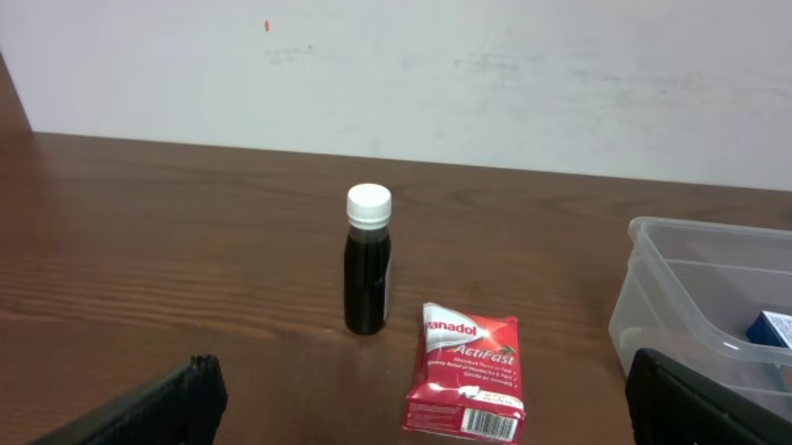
Tell me the sideways offset of the white cap relative to the end effector.
Left 0.030 metres.
Looking down the gripper's axis, how far ahead of the tips is the white cap?
0.189 metres.
